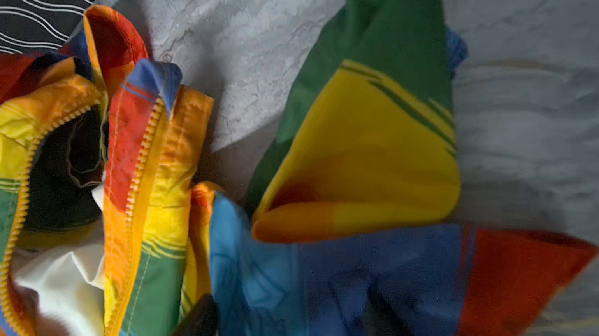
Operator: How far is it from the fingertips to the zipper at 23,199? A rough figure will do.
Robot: The zipper at 23,199 is 16 cm away.
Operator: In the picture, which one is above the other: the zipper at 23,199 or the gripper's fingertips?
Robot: The zipper at 23,199 appears above the gripper's fingertips in the picture.
